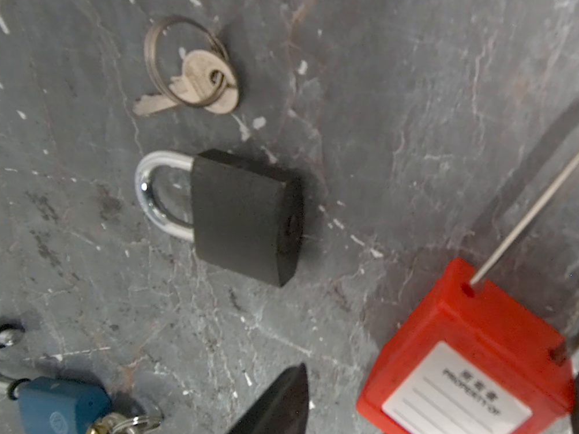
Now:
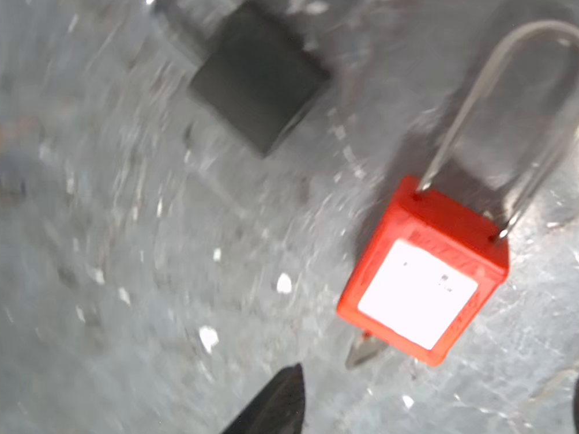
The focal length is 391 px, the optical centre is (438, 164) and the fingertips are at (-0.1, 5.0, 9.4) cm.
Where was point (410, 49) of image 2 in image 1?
[347, 104]
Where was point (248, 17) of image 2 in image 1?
[204, 166]
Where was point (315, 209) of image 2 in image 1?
[361, 314]
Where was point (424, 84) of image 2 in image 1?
[379, 128]
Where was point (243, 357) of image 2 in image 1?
out of view
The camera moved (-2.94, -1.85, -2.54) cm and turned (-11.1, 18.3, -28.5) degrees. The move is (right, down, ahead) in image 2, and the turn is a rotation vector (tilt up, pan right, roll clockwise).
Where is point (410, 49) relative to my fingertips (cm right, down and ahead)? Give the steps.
Same point in image 1: (347, 104)
Lens distortion: small
Corrected for the turn = (347, 104) rotated by (11.1, -18.3, 28.5) degrees = (265, -66)
Parallax in x = 265 - 410 = -145 px
Pixels from centre = 265 - 438 = -173 px
Depth = (focal length * move right - pixels from centre * move ahead) / parallax = (391 * (-2.94) - (-173) * (-2.54)) / (-145) = (-1149.54 - 439.42) / (-145) = -1588.96 / (-145) = 11.0 cm
Right of the camera: about -0.8 cm
Down from the camera: about -3.0 cm
From the fingertips = (right, down, depth) - fingertips = (-0.8, -3.0, 11.0) - (-0.1, 5.0, 9.4) = (-0.7, -8.0, 1.6) cm
If I closed now, would that point be between the fingertips? no
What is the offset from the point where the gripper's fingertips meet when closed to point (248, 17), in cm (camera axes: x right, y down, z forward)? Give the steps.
Same point in image 1: (204, 166)
Lens distortion: small
Corrected for the turn = (204, 166) rotated by (11.1, -18.3, 28.5) degrees = (33, -113)
Parallax in x = 33 - 248 = -215 px
Pixels from centre = 33 - 438 = -405 px
Depth = (focal length * move right - pixels from centre * move ahead) / parallax = (391 * (-2.94) - (-405) * (-2.54)) / (-215) = (-1149.54 - 1028.7) / (-215) = -2178.24 / (-215) = 10.1 cm
Right of the camera: about -4.9 cm
Down from the camera: about -3.6 cm
From the fingertips = (right, down, depth) - fingertips = (-4.9, -3.6, 10.1) - (-0.1, 5.0, 9.4) = (-4.8, -8.6, 0.7) cm
If I closed now, would that point be between the fingertips? no
